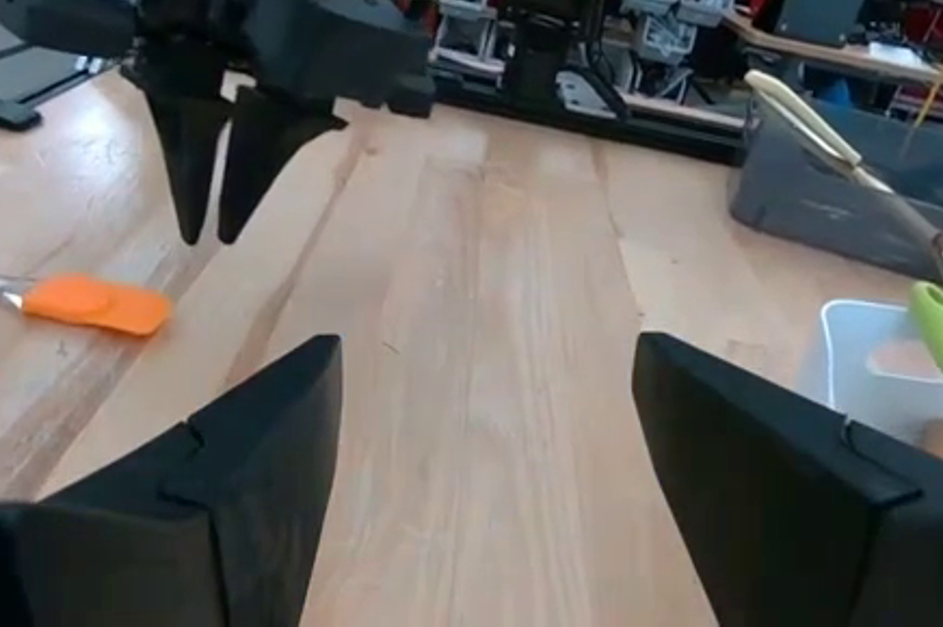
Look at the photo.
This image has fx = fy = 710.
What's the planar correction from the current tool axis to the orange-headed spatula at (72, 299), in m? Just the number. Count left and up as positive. (0.16, -0.07)
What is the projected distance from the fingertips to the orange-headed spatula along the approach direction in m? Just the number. 0.18
